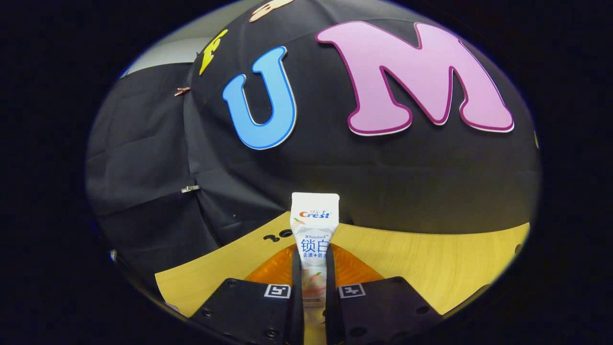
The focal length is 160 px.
Prompt: What is the true 3D distance from point column 210, row 109 to point column 431, row 171 (inches)?
Response: 32.2 in

Prompt: What is the true 3D distance from point column 295, row 181 to point column 404, row 128 (inches)?
Response: 14.6 in

Prompt: How far into the scene is point column 323, row 267, counting from the camera (inches)?
Response: 4.3 in

Prompt: How far does the camera sit from point column 431, row 171 (inches)?
Response: 9.5 in

Prompt: does the camera sit more than 14 in from point column 295, row 181
Response: Yes

Prompt: Which is further into the scene, point column 404, row 128 or point column 210, row 109?
Response: Point column 210, row 109

Prompt: Compute the depth of point column 424, row 217 in camera coordinates. Report lengths in inches.
Response: 11.9 in

